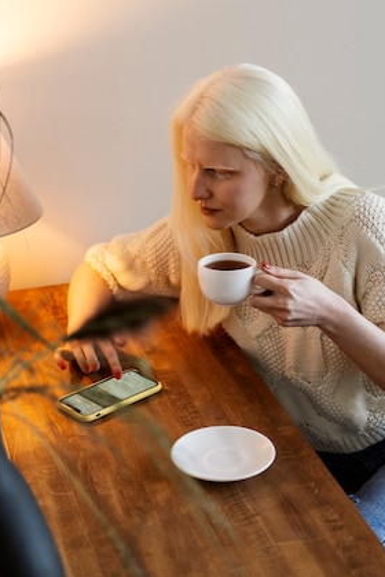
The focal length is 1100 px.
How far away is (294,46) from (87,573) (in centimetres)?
133

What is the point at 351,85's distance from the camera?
234 centimetres

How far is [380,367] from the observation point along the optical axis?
1.69 m

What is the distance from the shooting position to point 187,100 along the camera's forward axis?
1.83 metres

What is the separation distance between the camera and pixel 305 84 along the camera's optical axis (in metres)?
2.31

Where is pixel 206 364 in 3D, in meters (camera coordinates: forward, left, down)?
(1.88, -0.02, 0.13)

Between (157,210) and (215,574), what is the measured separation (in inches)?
45.3

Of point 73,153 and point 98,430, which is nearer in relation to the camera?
point 98,430

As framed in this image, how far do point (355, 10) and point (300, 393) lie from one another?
86cm

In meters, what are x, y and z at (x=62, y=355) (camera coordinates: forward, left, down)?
(1.86, 0.22, 0.11)

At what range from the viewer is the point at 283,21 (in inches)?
88.8

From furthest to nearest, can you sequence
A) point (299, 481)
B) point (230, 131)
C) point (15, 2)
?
point (15, 2) → point (230, 131) → point (299, 481)

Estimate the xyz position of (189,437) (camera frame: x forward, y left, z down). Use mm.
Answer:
(1595, 5, 217)

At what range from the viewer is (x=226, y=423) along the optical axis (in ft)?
5.44

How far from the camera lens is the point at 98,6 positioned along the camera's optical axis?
7.04ft

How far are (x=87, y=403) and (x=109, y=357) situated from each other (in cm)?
13

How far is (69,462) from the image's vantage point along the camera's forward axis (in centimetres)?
156

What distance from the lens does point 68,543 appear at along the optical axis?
1372 millimetres

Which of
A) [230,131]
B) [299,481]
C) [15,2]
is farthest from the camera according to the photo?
[15,2]

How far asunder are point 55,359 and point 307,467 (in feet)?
1.78

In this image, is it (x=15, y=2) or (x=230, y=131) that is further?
(x=15, y=2)

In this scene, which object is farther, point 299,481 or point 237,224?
point 237,224

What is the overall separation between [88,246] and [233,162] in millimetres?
621
